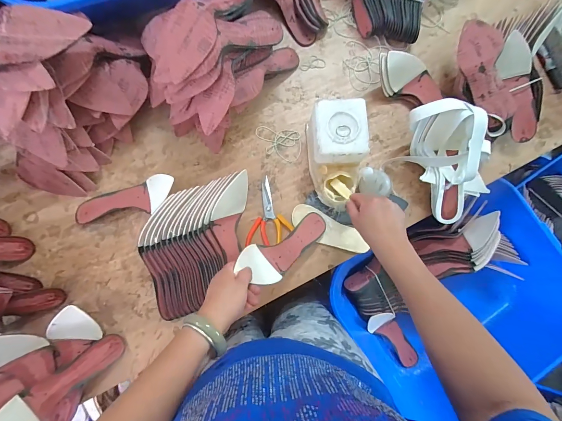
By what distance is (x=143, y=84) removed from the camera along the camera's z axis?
59.6 cm

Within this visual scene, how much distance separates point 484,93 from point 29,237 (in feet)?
3.384

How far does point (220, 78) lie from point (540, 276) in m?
0.987

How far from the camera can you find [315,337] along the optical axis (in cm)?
51.8

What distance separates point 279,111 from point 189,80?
0.746 feet

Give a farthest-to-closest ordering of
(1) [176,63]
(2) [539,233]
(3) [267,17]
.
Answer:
(2) [539,233], (3) [267,17], (1) [176,63]

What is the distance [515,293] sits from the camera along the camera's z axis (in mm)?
855

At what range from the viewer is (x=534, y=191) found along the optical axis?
1127 millimetres

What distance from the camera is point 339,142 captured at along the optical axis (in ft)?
1.761

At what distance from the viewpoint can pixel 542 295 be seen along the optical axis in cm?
78.8

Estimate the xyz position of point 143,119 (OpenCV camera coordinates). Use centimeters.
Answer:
(-31.3, -20.8, 64.8)

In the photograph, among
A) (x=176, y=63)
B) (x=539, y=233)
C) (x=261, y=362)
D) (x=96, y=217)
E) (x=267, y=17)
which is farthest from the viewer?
(x=539, y=233)

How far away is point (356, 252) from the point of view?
24.83 inches

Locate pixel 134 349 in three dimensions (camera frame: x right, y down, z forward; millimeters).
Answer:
(-305, 290, 611)

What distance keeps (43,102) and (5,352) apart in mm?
435

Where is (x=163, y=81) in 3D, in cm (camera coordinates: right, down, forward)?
(-21.1, -23.3, 50.8)

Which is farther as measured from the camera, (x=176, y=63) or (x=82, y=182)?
(x=82, y=182)

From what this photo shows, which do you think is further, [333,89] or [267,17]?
[333,89]

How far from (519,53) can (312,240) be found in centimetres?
58.5

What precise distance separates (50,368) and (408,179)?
837mm

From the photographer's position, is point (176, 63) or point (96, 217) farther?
point (96, 217)

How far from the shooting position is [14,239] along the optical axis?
61.3 cm

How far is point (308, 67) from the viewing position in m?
0.677
